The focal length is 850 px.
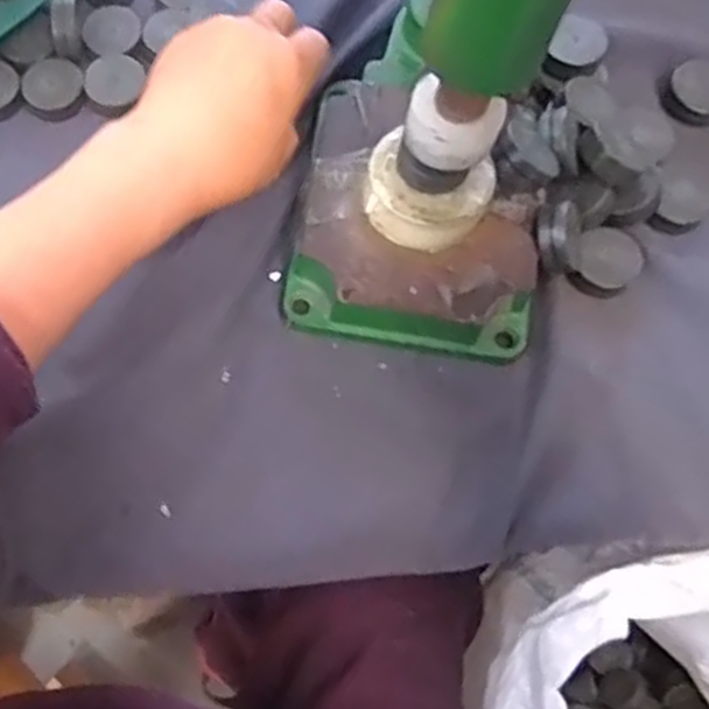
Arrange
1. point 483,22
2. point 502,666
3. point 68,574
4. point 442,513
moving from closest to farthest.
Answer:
point 483,22, point 68,574, point 442,513, point 502,666

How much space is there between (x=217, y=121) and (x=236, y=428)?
13.8 centimetres

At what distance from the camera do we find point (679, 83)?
0.499 m

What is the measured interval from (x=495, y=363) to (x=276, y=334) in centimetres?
10.5

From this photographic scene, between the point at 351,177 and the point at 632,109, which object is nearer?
the point at 351,177

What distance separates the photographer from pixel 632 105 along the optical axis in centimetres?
48.5

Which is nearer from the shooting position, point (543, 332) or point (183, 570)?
point (183, 570)

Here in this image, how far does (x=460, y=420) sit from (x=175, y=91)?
0.655ft

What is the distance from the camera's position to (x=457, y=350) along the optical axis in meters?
0.422

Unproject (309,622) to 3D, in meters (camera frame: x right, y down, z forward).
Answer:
(-0.025, 0.138, 0.438)

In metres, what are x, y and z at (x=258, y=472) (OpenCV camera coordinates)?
(-0.046, 0.055, 0.392)

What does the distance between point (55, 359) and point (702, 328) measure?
30.5 cm

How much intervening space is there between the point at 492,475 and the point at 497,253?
103 millimetres

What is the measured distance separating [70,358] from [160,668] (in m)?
0.532

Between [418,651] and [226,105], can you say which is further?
[418,651]

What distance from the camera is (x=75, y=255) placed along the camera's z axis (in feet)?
1.066

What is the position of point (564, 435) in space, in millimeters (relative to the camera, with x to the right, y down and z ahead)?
(92, 37, 410)

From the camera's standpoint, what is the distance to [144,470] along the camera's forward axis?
14.95 inches

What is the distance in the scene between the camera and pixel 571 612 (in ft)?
1.464

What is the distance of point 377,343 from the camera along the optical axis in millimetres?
428

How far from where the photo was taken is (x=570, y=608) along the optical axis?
449 millimetres

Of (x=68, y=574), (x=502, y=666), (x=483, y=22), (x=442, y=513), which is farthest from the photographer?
(x=502, y=666)

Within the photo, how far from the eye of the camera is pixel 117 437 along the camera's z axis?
14.94 inches
